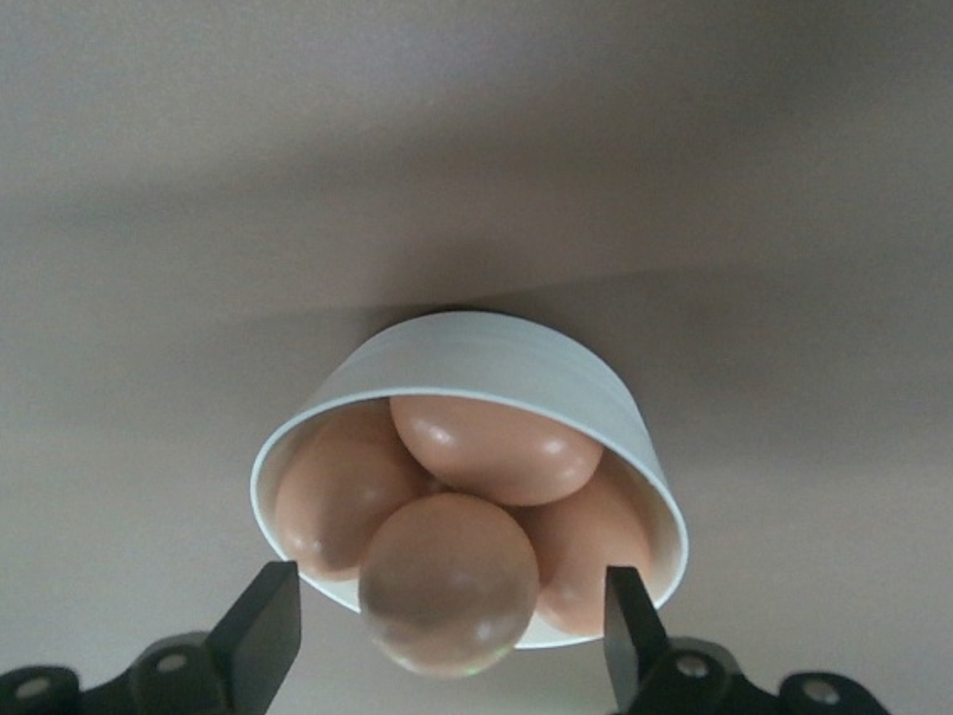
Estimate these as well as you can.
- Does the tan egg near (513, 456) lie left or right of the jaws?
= right
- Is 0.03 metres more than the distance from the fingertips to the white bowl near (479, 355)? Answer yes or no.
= No.
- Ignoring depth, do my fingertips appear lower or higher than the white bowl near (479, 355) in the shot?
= Lower.
